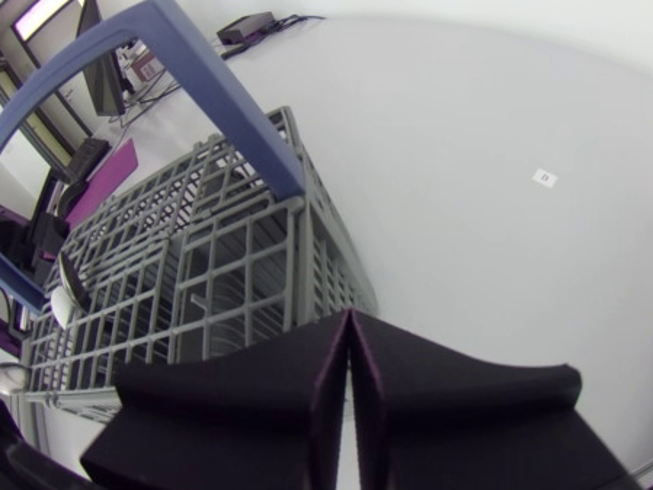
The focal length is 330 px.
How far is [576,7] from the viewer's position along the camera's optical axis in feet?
0.828

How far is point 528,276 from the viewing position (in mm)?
185

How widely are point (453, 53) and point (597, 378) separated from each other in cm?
42.7

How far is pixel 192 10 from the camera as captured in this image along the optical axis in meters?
1.386

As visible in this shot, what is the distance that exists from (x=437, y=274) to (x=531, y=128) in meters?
0.176

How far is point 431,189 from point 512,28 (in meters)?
0.364

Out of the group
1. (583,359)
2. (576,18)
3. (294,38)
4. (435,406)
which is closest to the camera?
(435,406)

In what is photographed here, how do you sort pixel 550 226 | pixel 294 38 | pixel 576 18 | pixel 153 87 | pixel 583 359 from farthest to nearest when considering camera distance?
1. pixel 153 87
2. pixel 294 38
3. pixel 576 18
4. pixel 550 226
5. pixel 583 359

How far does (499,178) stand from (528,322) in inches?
4.86

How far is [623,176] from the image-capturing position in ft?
0.608

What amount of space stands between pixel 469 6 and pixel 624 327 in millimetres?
518

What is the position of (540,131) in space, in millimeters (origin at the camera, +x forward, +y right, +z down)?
(246, 196, -104)

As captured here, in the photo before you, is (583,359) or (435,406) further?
(583,359)

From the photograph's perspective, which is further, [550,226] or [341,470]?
[550,226]

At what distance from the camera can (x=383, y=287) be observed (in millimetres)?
226

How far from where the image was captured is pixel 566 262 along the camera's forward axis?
0.582ft

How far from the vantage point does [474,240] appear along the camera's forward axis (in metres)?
0.217

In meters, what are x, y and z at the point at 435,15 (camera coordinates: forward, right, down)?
(0.468, 0.189, -0.415)

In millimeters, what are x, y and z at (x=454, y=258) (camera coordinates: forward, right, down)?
(216, 88, 10)

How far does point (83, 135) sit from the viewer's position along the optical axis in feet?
11.182

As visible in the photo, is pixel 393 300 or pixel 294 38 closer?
pixel 393 300

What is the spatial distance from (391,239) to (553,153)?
0.163 metres

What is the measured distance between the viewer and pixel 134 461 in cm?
3.2
